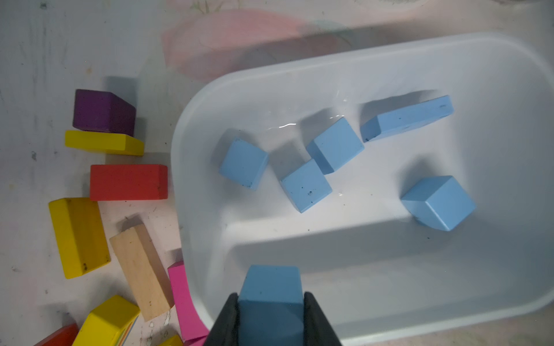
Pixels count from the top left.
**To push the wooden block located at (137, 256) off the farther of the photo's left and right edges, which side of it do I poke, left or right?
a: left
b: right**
a

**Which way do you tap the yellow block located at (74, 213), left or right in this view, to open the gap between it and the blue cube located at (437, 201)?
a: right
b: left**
b

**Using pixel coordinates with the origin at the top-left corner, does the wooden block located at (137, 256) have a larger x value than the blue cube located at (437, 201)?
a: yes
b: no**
b

